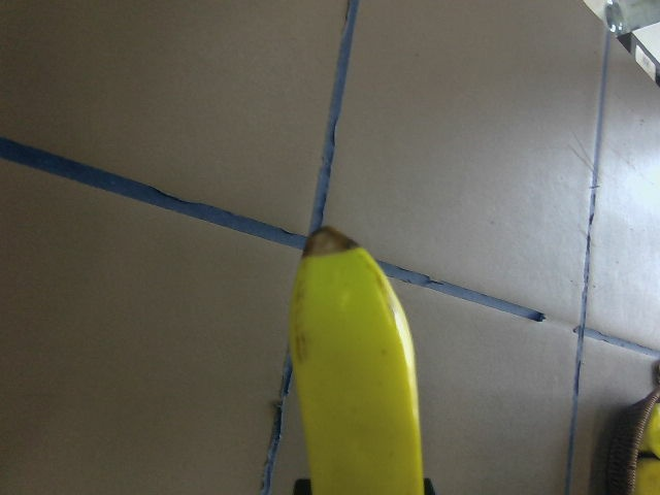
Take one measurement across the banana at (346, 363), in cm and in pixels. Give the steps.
Physical size ≈ 3.2 cm
Edges: (294, 368), (413, 357)
Size in the image = √((413 − 294)² + (368 − 357)²) = 120 px
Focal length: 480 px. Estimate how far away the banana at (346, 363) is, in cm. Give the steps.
Distance from the camera = focal length × physical size / size in the image = 480 × 3.2 / 120 = 12.8 cm
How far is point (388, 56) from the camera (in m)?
0.390
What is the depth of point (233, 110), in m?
0.308
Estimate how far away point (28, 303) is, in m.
0.239
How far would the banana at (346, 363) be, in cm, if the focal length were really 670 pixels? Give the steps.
Distance from the camera = focal length × physical size / size in the image = 670 × 3.2 / 120 = 17.9 cm
